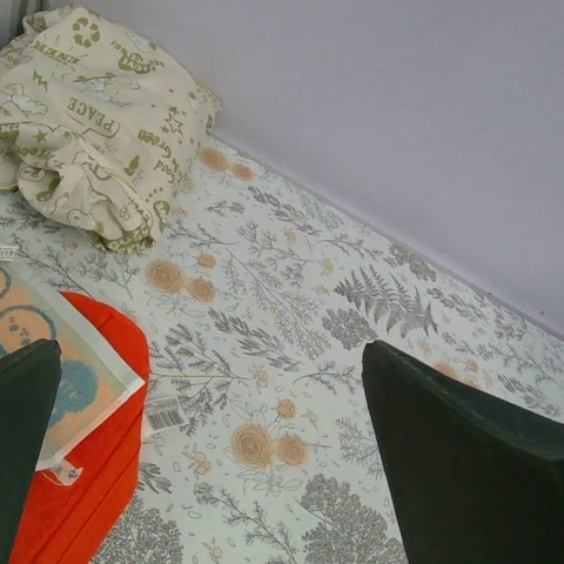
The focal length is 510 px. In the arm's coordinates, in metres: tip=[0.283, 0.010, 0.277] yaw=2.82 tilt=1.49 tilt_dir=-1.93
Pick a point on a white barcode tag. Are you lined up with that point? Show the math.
White barcode tag: pixel (163, 411)
Spot straight below the gripper: (57, 516)
Gap right in the picture ≈ 0.071 m
Gap up in the picture ≈ 0.088 m
Picture right, in the arm's axes = (cos(yaw), sin(yaw)) = (cos(2.82), sin(2.82)) = (-0.949, 0.316)
Picture up, in the arm's axes = (-sin(yaw), cos(yaw)) = (-0.316, -0.949)
Move = gap right * picture right + gap up * picture up = 0.071 * (-0.949, 0.316) + 0.088 * (-0.316, -0.949) = (-0.095, -0.061) m
Target = tip + move = (0.283, 0.010) + (-0.095, -0.061) = (0.188, -0.051) m
Distance to move = sqrt((-0.095)^2 + (-0.061)^2) = 0.113 m
Lined up (within 0.02 m)? 0.113 >= 0.02, so no
